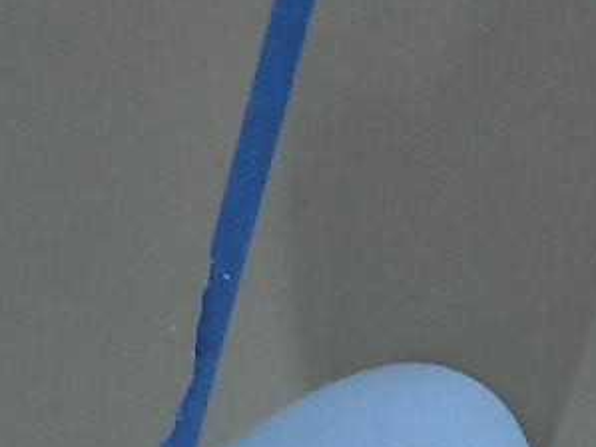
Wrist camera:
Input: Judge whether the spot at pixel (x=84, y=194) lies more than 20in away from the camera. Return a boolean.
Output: false
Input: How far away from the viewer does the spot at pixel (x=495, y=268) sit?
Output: Somewhere near 8.5in.
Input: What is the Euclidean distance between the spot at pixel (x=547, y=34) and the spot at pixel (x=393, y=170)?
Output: Estimated: 1.9in.
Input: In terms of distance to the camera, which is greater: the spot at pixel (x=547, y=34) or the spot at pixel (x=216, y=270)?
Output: The spot at pixel (x=216, y=270) is deeper.
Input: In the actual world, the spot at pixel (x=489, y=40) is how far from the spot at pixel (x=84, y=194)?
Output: approx 4.5in
